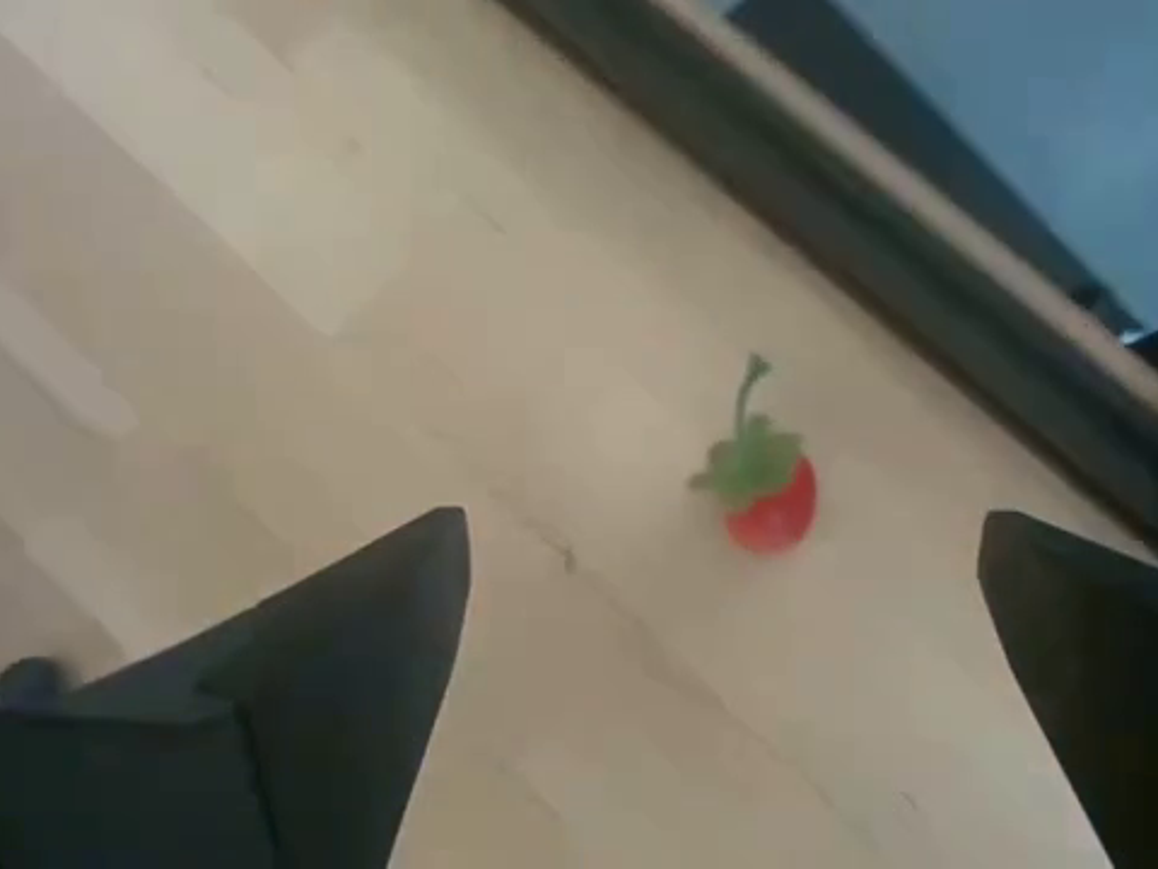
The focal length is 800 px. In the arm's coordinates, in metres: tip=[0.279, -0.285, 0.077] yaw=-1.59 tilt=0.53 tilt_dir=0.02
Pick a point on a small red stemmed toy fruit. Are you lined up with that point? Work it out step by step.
Small red stemmed toy fruit: pixel (768, 500)
Where the gripper would land: (691, 571)
Gap right in the picture: about 0.018 m
Gap up in the picture: about 0.016 m
Picture right, in the arm's axes = (cos(yaw), sin(yaw)) = (cos(-1.59), sin(-1.59)) = (-0.019, -1.000)
Picture up, in the arm's axes = (-sin(yaw), cos(yaw)) = (1.000, -0.019)
Move = gap right * picture right + gap up * picture up = 0.018 * (-0.019, -1.000) + 0.016 * (1.000, -0.019) = (0.016, -0.018) m
Target = tip + move = (0.279, -0.285) + (0.016, -0.018) = (0.295, -0.303) m
Distance to move = sqrt(0.016^2 + (-0.018)^2) = 0.024 m
Lined up (within 0.02 m)? 0.024 >= 0.02, so no
